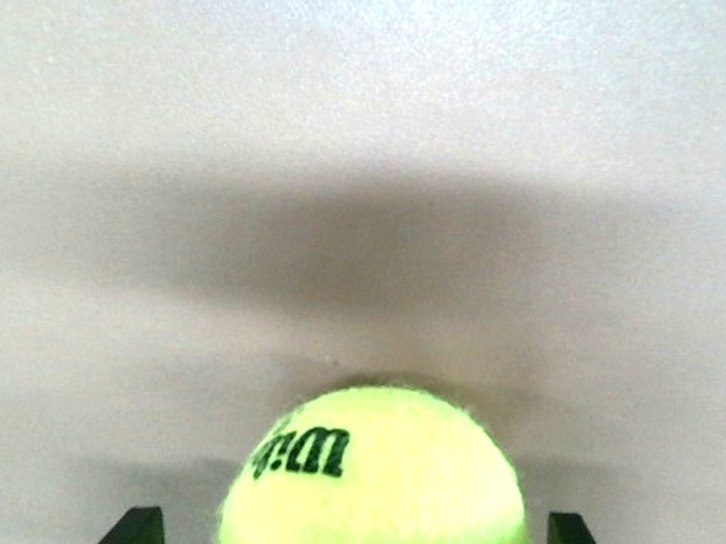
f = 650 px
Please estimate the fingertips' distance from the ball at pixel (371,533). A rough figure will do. 51 mm
